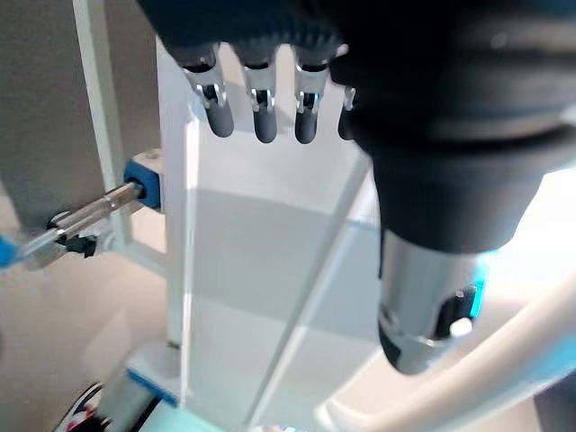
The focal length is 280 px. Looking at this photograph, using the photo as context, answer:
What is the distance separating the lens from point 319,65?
12.5cm

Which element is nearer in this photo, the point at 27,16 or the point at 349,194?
the point at 349,194

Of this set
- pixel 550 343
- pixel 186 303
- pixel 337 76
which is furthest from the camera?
pixel 186 303

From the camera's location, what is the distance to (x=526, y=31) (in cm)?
3.9

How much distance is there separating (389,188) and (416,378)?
0.291 m

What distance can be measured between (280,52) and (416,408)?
1.023 feet

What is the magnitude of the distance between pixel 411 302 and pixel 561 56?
57 millimetres

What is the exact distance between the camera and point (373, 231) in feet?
0.615

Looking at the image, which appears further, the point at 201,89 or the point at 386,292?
the point at 201,89

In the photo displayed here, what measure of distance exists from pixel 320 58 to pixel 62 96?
0.580 meters

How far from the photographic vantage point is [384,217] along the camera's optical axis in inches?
2.71

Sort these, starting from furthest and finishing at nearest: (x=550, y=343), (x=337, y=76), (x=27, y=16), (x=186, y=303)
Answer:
(x=27, y=16) → (x=186, y=303) → (x=550, y=343) → (x=337, y=76)

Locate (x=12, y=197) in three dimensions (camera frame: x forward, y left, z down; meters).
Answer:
(0.479, 0.488, -0.056)

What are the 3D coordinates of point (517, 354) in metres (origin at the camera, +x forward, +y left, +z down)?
(0.191, -0.153, 0.085)

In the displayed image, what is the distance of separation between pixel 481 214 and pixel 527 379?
0.203 metres

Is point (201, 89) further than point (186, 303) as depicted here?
No

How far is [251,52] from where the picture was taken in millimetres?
115

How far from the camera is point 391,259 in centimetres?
7.3

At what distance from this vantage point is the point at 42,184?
516mm

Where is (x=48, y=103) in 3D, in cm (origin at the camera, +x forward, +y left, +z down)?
(47.1, 41.8, -21.6)

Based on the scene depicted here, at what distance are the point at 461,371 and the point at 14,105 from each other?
684mm

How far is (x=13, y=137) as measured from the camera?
1.464 ft

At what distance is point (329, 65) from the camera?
63mm
